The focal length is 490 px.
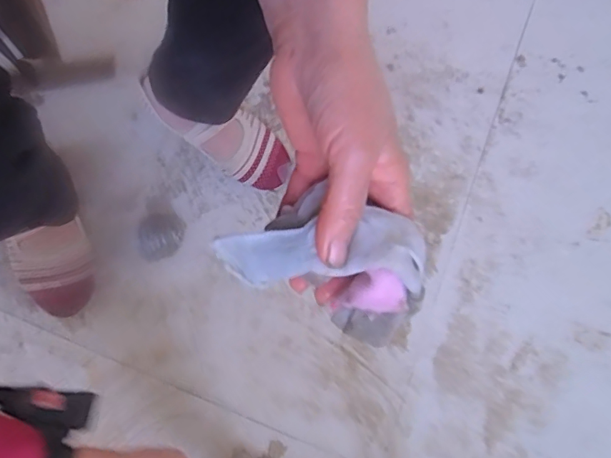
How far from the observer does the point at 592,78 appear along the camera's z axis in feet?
2.30

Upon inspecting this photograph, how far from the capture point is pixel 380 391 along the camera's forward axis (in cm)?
60.6

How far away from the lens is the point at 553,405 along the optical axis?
59.0 centimetres

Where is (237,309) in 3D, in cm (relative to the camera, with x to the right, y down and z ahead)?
(-8.5, 10.0, 63.6)

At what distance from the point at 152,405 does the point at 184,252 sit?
0.18m

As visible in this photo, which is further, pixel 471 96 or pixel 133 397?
pixel 471 96

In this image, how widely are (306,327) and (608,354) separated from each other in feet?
1.24

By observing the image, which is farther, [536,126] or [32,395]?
[536,126]

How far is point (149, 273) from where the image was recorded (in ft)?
2.09

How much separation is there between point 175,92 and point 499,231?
453mm

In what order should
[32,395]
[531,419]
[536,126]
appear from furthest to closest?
[536,126], [531,419], [32,395]

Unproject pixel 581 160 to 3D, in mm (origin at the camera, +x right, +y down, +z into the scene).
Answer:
(399, -101, 673)

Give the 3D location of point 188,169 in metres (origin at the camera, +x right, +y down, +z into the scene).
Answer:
(-0.160, -0.085, 0.682)

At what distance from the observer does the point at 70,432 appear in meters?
0.41

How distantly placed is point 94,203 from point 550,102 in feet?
2.20

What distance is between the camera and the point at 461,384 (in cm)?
60.5

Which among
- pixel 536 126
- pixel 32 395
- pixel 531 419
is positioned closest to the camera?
pixel 32 395

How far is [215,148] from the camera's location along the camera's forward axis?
65.2 cm

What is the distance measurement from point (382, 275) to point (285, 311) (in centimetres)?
41.0

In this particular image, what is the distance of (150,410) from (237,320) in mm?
141

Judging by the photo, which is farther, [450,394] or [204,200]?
[204,200]

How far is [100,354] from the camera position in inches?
24.42

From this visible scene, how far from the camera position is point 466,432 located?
1.933 feet
